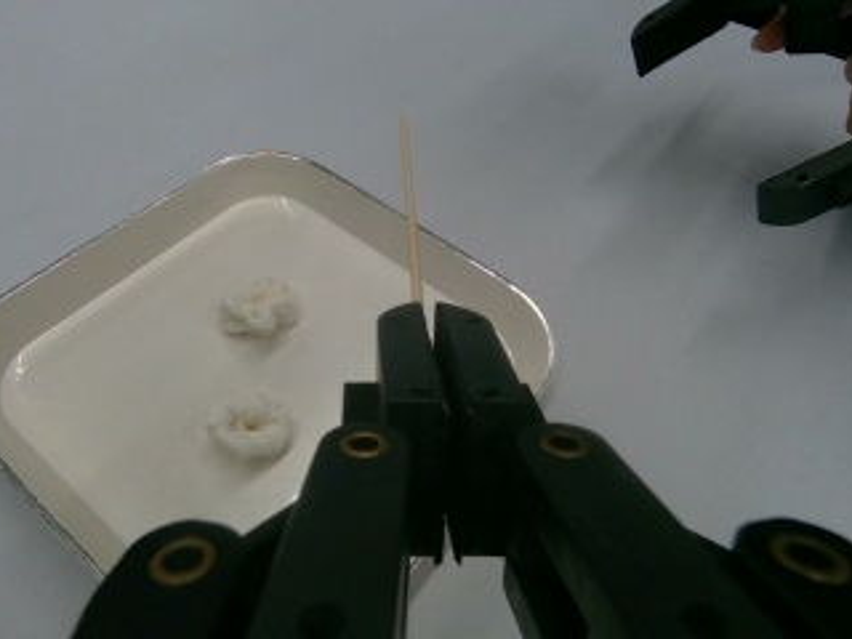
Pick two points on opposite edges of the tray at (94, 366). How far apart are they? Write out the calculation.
Real size ≈ 14.9 cm
Edges: (16, 480), (402, 239)
Size in pixels = √((402 − 16)² + (480 − 239)²) = 455 px
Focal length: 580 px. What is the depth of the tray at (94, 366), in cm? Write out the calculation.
Distance from the camera = focal length × real size ÷ size in pixels = 580 × 14.9 ÷ 455 = 19.0 cm
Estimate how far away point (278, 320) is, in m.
0.202
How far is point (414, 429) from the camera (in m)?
0.079
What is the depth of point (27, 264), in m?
0.216
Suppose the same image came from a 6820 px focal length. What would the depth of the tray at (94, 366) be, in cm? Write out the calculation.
Distance from the camera = focal length × real size ÷ size in pixels = 6820 × 14.9 ÷ 455 = 223.3 cm
